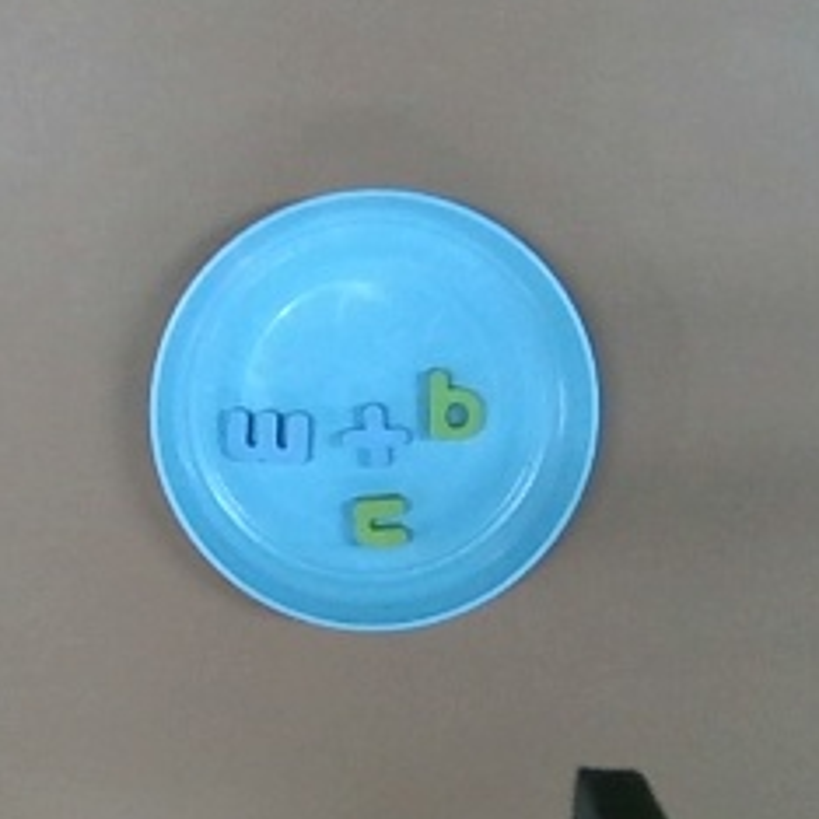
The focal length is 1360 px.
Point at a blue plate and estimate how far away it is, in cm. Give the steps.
Pixel: (372, 379)
Edge pixels: (152, 409), (596, 409)
Size in pixels = 596 − 152 = 444 px
True size ≈ 19.8 cm
Depth = focal length × true size / size in pixels = 1360 × 19.8 / 444 = 60.6 cm
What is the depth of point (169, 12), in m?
0.609
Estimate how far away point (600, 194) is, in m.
0.619
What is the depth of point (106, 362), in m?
0.629
